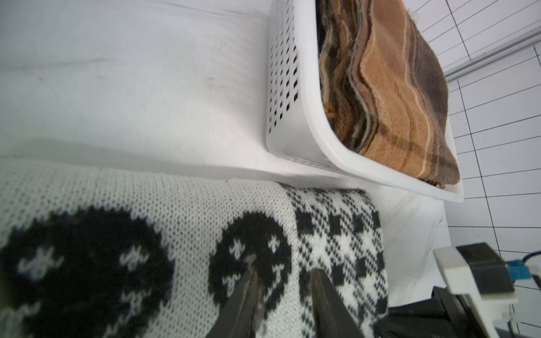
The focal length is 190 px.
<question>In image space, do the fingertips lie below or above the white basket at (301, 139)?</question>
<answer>In the 2D image, the fingertips are below the white basket at (301, 139).</answer>
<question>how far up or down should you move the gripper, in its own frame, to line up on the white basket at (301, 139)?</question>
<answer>The gripper should go 1.6 inches up.</answer>
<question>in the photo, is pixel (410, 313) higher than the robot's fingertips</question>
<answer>No.</answer>
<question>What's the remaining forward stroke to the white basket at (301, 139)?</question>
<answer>Around 3.0 inches to go.</answer>
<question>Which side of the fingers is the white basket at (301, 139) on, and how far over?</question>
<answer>Should be 0.8 inches right.</answer>
